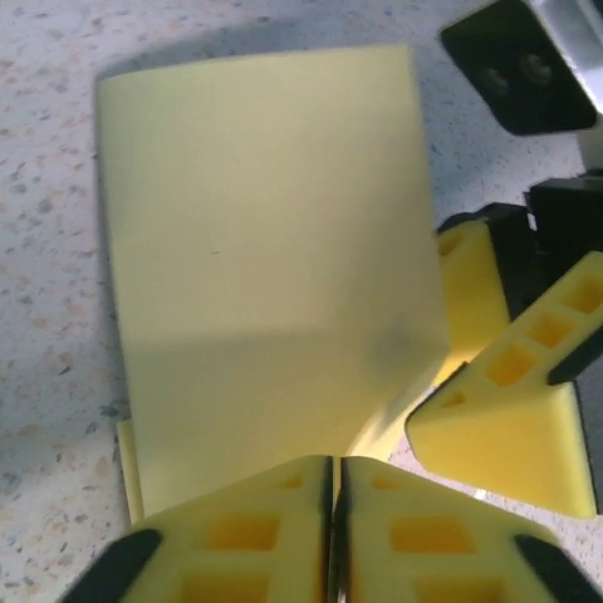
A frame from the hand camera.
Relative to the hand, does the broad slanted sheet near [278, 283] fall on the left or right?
Left.

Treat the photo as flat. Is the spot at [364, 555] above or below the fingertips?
In the photo, the spot at [364, 555] is below the fingertips.

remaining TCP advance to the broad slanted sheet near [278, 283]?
Looks like 60 millimetres.

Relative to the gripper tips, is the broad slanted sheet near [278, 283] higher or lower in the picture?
In the picture, the broad slanted sheet near [278, 283] appears higher than the gripper tips.

